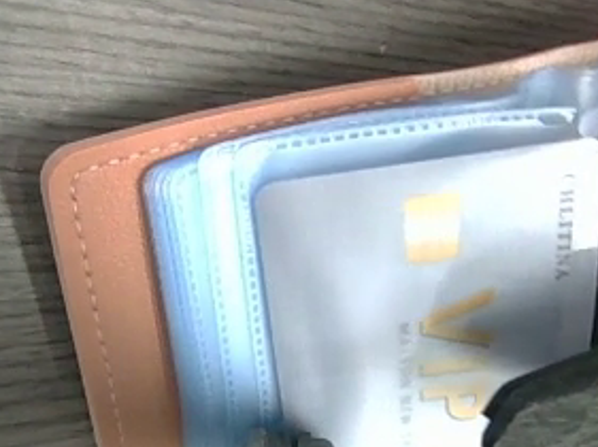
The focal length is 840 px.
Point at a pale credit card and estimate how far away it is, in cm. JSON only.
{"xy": [430, 282], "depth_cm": 13.5}
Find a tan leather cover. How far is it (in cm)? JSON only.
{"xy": [90, 177], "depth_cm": 11.4}
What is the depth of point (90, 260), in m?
0.119
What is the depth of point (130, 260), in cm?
12.2
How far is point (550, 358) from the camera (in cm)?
14.6
